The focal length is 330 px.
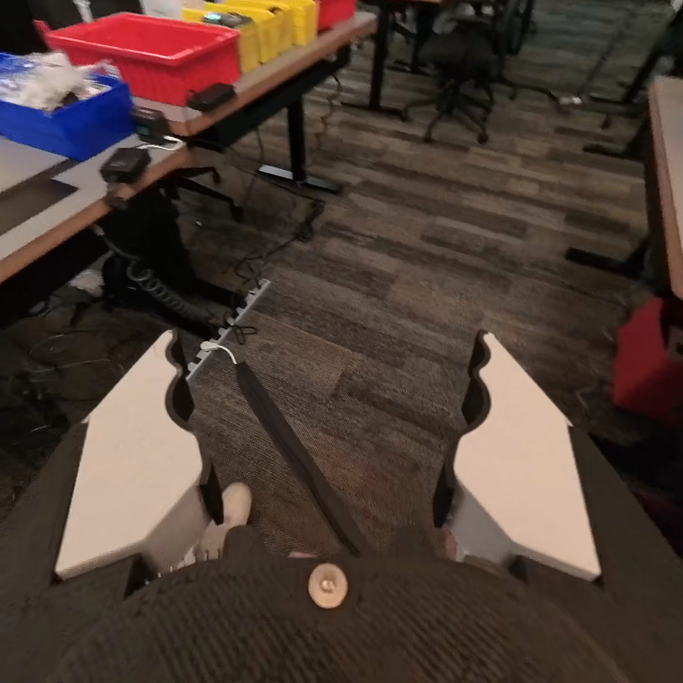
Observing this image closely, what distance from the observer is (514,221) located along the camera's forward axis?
1.942m

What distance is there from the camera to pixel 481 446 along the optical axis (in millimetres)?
77

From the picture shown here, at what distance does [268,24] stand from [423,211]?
3.933 ft

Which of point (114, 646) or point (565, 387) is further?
point (565, 387)

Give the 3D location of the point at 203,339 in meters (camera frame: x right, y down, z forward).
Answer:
(-0.583, -0.006, 1.370)

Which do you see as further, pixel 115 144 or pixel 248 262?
pixel 248 262

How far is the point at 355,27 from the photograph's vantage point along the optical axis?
1.362 meters

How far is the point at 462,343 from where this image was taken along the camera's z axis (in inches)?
55.47

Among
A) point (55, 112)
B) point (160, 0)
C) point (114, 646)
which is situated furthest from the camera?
point (160, 0)

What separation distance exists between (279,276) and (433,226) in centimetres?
91.1

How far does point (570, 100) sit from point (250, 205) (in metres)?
2.593

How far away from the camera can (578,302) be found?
1.578 m

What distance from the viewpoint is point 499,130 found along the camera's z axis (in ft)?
8.714

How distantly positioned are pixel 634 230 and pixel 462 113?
1652 millimetres

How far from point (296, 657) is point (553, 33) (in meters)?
6.269

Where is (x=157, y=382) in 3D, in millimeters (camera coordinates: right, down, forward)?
(-53, 12, 93)

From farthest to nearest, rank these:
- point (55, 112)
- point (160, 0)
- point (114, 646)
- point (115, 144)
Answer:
point (160, 0), point (115, 144), point (55, 112), point (114, 646)

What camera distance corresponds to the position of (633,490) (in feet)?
3.551

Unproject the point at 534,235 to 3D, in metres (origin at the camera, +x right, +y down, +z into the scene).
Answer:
(1.032, -0.569, 1.875)

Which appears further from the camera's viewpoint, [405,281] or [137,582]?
[405,281]

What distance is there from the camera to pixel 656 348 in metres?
1.127

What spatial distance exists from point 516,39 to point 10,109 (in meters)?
3.167

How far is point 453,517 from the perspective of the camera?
0.071m
